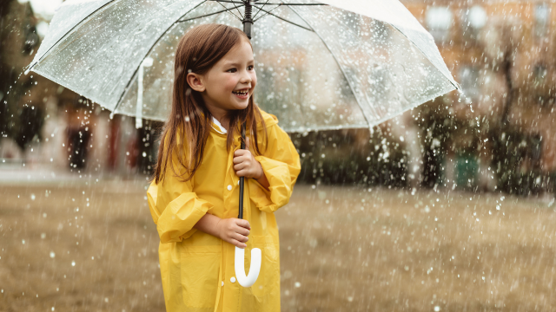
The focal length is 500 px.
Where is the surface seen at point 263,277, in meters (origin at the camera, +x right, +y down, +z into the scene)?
(-0.06, 0.51, 2.09)

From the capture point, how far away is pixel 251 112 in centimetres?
220

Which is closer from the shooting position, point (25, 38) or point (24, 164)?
point (25, 38)

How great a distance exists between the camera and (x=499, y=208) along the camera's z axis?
12.7 meters

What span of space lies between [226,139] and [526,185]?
1779 cm

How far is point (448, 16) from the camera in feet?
69.9

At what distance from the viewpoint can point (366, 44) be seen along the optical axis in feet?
9.62

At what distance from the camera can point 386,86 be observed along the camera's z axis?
9.96 ft

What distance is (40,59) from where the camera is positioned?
8.52ft

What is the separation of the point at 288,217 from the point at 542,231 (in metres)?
4.49

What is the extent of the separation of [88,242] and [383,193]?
449 inches

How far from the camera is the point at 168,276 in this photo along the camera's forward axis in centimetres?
207

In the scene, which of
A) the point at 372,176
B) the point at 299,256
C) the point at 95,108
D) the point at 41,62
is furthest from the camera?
the point at 95,108

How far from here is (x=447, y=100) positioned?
19297 millimetres

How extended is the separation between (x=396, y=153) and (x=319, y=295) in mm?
15743

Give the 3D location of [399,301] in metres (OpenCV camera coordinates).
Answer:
(1.03, 1.24, 4.29)

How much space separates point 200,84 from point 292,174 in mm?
569

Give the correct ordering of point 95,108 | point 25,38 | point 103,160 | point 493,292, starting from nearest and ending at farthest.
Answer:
point 493,292, point 25,38, point 95,108, point 103,160

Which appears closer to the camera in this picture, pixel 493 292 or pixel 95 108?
pixel 493 292

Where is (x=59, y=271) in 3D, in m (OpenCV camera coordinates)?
(-2.16, 1.14, 4.95)

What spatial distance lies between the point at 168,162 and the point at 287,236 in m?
5.46

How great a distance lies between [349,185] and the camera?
18844mm

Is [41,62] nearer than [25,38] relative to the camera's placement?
Yes
